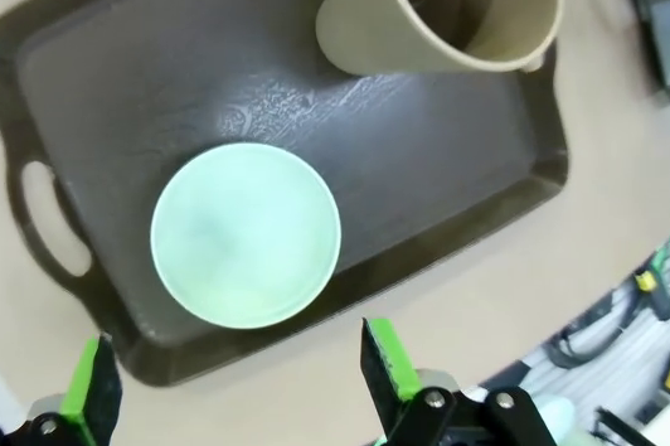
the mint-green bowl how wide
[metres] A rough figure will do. 0.11
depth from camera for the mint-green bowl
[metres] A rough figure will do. 0.32
